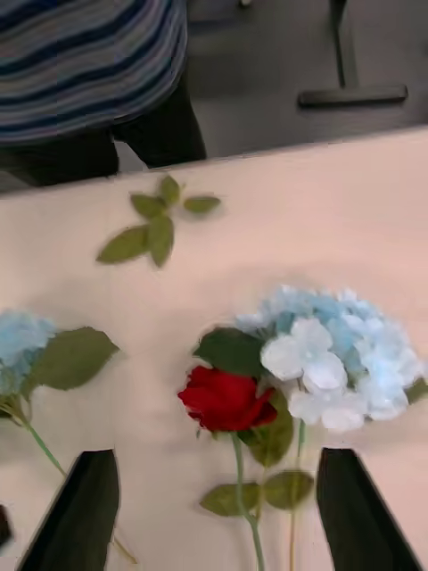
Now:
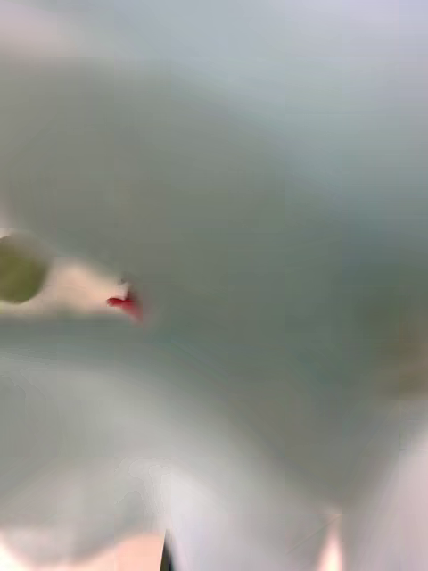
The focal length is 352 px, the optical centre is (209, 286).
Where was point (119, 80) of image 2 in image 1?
[191, 222]
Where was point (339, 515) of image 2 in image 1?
out of view
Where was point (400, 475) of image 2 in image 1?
out of view
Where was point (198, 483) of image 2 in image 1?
out of view
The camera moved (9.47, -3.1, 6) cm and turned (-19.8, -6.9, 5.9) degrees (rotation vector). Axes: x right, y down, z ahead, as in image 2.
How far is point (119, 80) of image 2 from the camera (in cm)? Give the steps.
Same point in image 1: (191, 222)
Lens distortion: small
With the camera's turn undone = (191, 222) rotated by (19.8, 6.9, -5.9) degrees = (220, 82)
Disparity in x = 220 - 119 = 101 px
Pixels from centre = 220 - 209 = 11 px
Depth = (focal length × move right - pixels from centre × move ahead) / disparity = (352 × 9.47 - 11 × 6) / 101 = (3333.44 - 66) / 101 = 3267.44 / 101 = 32.4 cm
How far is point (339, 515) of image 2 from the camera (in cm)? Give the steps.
Same point in image 1: out of view, so can't triangulate
Depth ≈ 30.3 cm
